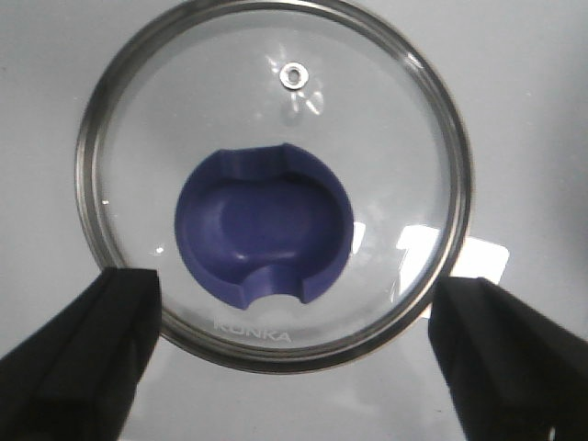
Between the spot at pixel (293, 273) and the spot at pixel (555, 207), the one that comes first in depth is the spot at pixel (293, 273).
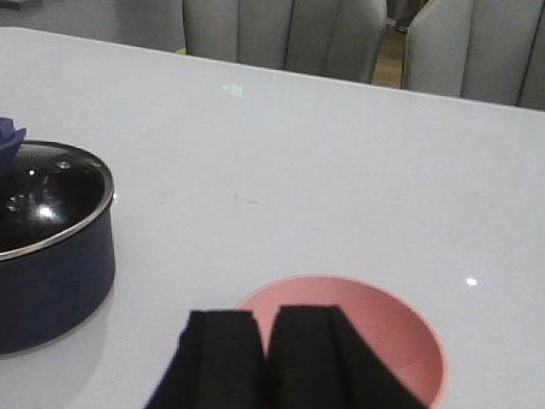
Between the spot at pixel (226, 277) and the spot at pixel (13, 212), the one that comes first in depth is the spot at pixel (13, 212).
